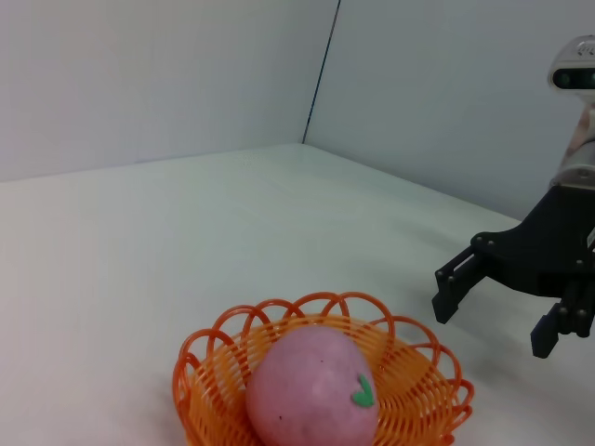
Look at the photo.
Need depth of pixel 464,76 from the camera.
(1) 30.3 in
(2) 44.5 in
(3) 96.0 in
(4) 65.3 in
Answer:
1
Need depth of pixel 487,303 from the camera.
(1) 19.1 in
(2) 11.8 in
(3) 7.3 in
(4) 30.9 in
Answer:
1
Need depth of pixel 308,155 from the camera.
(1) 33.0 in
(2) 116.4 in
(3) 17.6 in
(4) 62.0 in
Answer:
1
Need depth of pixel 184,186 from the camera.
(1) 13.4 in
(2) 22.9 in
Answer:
2
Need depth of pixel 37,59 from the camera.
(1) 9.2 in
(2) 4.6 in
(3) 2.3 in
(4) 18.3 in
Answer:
4
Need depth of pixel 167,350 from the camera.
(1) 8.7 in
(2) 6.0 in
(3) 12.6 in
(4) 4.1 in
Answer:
3
